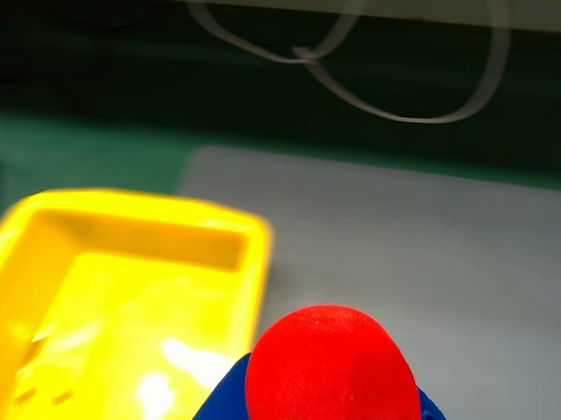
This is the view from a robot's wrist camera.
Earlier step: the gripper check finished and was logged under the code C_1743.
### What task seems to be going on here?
Possibly moving items to or from a container

### What's the camera's distance to the yellow bin at pixel (132, 227)? (in mm)
162 mm

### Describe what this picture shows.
A blurry close-up shows a yellow container on a grey surface, a rounded red object with blue behind it at the bottom edge, and a pale looped cable against a dark background at the top.

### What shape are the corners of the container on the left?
The container's corners are rounded.

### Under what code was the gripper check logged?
The gripper check was logged under the code C_1743.

### how far apart the yellow bin at pixel (132, 227) and the spot at (164, 264)
(in mm)
33 mm

### What's the depth to the spot at (164, 264)? (in mm)
185 mm

